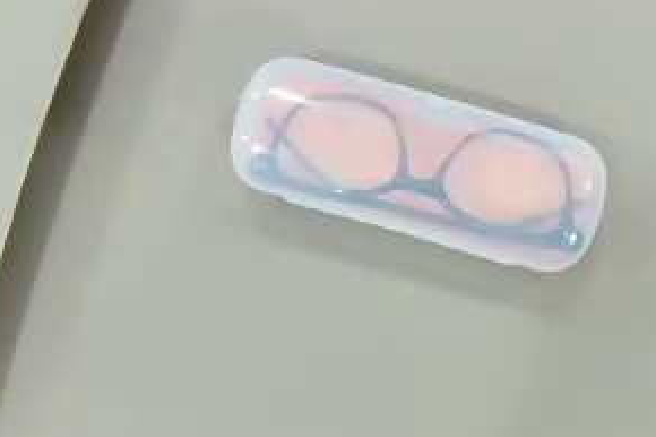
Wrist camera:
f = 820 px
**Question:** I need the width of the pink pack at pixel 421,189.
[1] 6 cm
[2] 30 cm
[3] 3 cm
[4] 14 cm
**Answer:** 1

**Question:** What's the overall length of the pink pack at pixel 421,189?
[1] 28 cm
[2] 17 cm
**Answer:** 2

